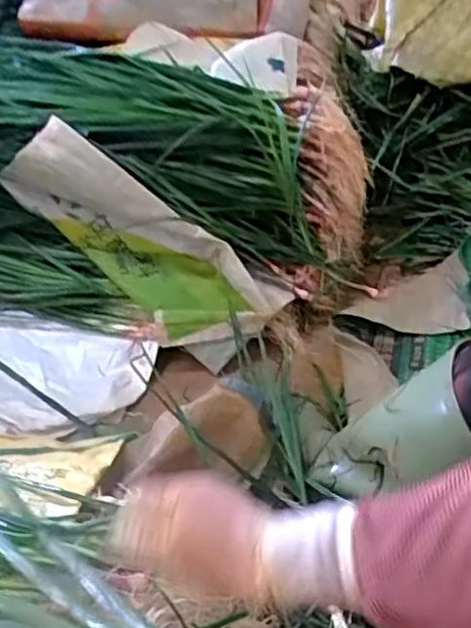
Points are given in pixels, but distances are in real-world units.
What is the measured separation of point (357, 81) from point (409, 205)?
22.8 centimetres

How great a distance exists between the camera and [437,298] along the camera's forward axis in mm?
994

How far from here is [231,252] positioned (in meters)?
0.930

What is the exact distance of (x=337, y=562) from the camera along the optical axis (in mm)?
328

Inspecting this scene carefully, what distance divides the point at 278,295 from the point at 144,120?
28.5cm

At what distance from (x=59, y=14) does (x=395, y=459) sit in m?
1.066

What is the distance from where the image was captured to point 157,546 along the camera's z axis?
37.0cm

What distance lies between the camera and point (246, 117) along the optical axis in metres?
0.965

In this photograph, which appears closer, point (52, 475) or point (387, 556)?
point (387, 556)

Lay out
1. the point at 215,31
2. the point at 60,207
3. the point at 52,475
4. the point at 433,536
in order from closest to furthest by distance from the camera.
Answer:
the point at 433,536, the point at 52,475, the point at 60,207, the point at 215,31

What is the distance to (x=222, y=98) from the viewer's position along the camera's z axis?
0.978m

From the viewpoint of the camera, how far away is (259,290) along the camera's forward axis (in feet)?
3.144

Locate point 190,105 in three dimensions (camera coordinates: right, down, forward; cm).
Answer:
(-5.2, -26.4, 94.6)

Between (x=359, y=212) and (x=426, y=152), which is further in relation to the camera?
(x=426, y=152)

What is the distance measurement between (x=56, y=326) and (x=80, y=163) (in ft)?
0.827

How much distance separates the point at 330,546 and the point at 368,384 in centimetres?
58.2

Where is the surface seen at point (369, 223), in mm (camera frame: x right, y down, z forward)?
(240, -153, 1182)

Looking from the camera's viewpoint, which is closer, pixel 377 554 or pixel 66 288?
pixel 377 554

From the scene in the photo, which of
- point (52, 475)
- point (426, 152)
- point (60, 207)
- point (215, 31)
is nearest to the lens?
point (52, 475)

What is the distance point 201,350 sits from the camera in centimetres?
97.8

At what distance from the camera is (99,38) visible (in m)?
1.338

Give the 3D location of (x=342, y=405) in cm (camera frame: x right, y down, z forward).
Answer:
(15.0, 12.9, 89.7)

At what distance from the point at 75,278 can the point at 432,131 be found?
2.056 ft
